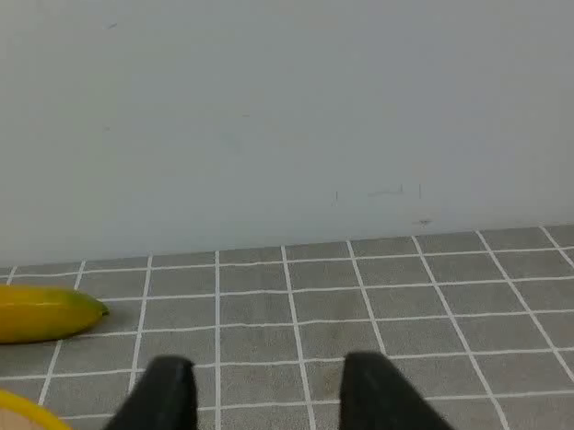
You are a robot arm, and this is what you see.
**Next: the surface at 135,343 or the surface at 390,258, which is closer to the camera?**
the surface at 135,343

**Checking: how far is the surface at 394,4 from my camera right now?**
~54.5 cm

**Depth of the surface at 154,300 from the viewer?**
~53.8 cm

